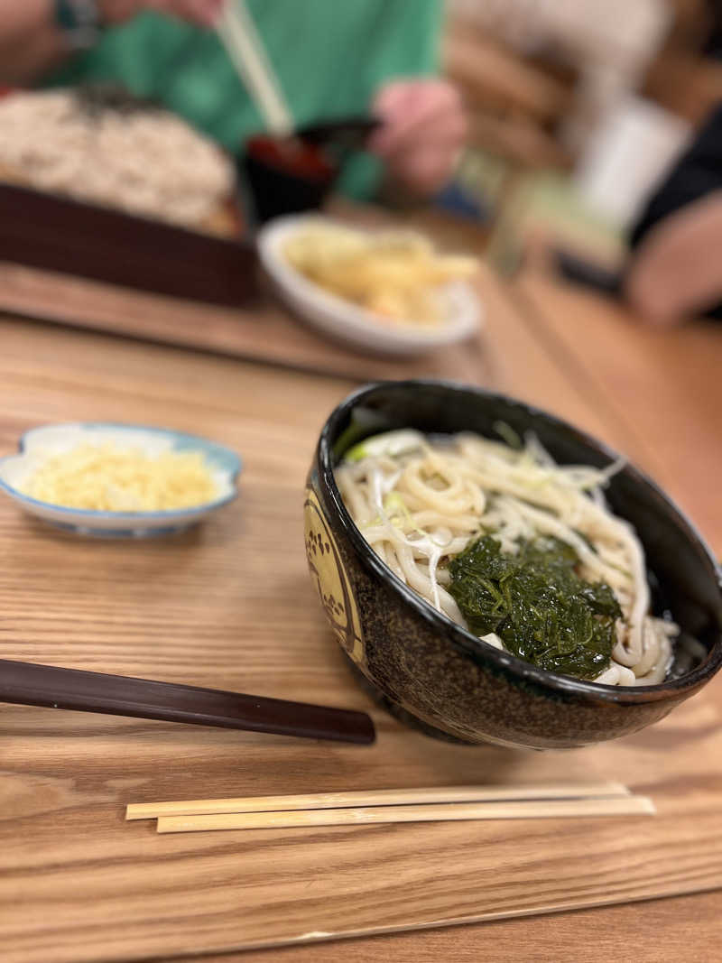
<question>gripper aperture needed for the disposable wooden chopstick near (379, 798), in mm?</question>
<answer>6 millimetres.</answer>
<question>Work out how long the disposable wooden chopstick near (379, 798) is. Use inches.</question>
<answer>7.3 inches.</answer>
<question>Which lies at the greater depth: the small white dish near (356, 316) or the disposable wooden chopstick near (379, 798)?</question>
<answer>The small white dish.</answer>
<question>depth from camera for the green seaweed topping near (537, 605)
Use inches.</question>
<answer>12.9 inches.</answer>
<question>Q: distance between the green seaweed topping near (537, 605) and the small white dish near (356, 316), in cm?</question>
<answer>26.2 centimetres.</answer>
